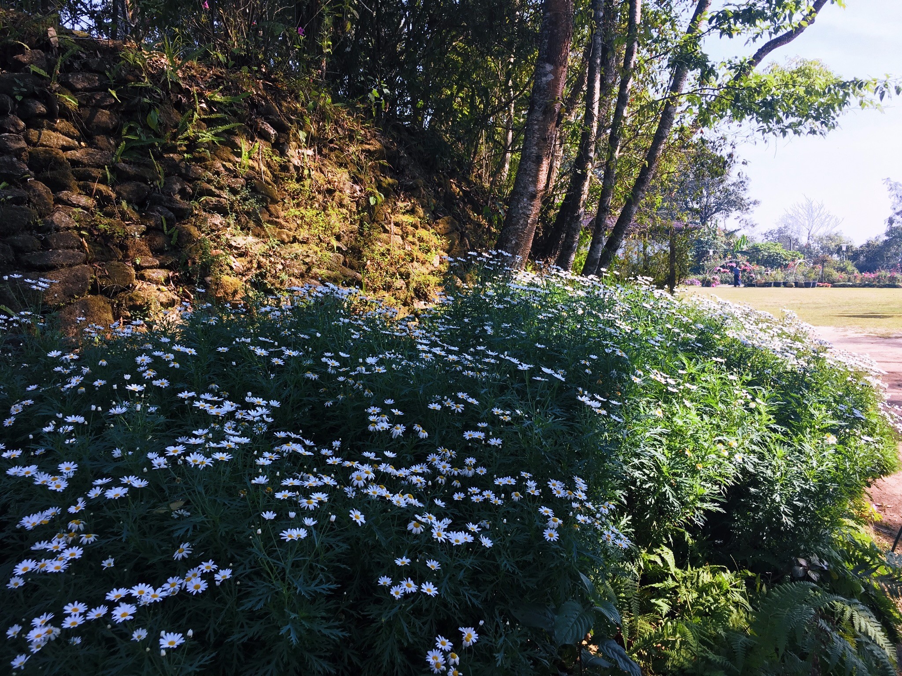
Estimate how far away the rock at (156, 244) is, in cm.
478.1
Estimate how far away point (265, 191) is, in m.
5.676
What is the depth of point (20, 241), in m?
4.043
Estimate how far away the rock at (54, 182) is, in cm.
438.3
